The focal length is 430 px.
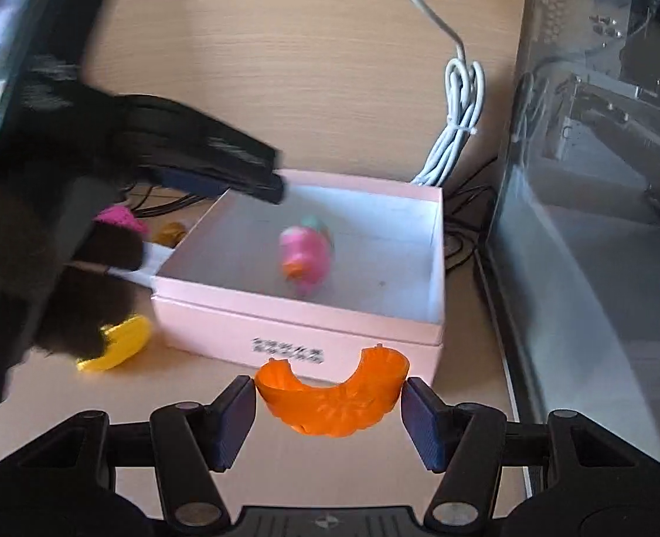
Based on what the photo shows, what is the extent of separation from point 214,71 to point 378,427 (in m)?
0.380

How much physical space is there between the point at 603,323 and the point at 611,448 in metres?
0.139

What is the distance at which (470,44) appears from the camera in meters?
0.369

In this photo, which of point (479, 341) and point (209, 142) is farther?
point (479, 341)

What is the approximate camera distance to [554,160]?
31.4 cm

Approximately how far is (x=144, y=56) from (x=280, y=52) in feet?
0.516

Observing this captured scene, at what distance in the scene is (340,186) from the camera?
1.392 ft

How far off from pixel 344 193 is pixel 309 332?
0.620 feet

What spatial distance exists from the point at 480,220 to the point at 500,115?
11.5cm

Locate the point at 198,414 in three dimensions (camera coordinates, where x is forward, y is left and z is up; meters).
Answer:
(0.096, 0.031, -0.034)

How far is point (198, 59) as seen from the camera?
0.422 metres

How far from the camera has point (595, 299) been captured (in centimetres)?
19.8

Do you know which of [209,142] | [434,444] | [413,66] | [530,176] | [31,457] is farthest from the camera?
[413,66]

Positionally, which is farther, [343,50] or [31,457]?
[343,50]

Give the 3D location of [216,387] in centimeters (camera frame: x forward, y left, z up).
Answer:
(29.7, 7.9, -8.2)

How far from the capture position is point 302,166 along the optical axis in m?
0.477

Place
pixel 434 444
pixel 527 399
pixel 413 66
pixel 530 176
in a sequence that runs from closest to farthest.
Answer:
pixel 434 444, pixel 527 399, pixel 530 176, pixel 413 66

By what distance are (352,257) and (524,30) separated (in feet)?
0.842

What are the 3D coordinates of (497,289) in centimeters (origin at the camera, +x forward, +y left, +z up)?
(34.9, -13.8, -1.6)

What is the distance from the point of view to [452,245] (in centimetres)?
44.5

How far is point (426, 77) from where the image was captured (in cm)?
40.0

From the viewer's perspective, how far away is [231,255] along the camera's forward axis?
1.298ft

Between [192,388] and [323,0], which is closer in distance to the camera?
[192,388]
